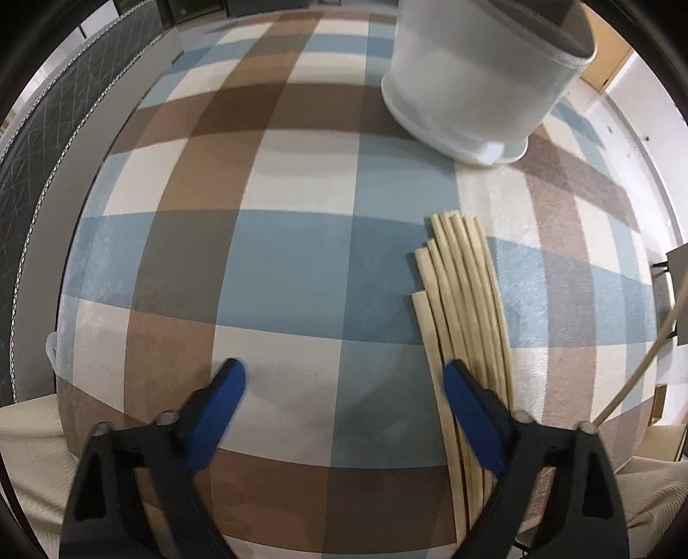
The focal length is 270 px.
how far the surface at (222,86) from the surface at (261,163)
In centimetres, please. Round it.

Roughly 12 centimetres.

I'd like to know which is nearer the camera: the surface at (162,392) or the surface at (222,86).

The surface at (162,392), it seems.

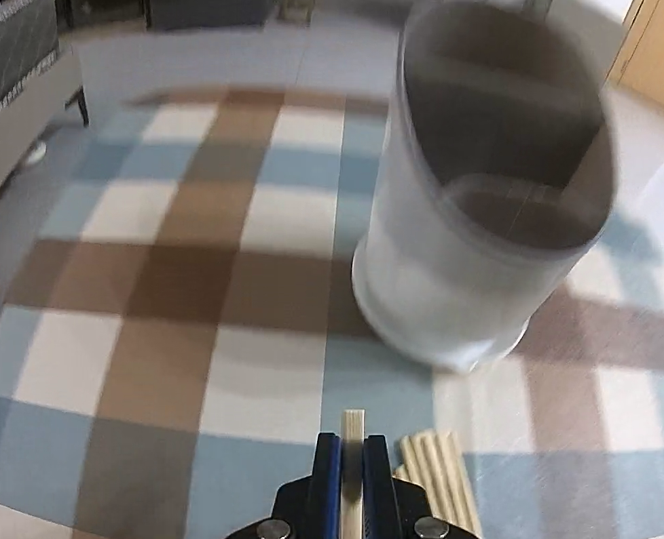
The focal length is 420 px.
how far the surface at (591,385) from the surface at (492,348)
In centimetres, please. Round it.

Roughly 10 centimetres.

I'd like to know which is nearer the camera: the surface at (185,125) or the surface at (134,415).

The surface at (134,415), it seems.

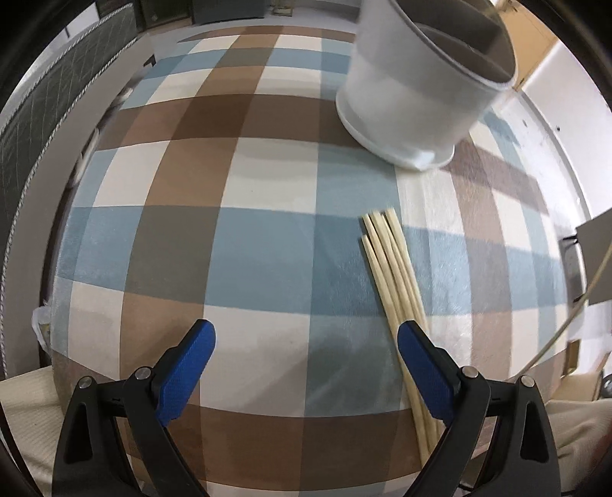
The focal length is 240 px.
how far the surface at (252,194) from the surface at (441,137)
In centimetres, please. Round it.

Roughly 14 centimetres.

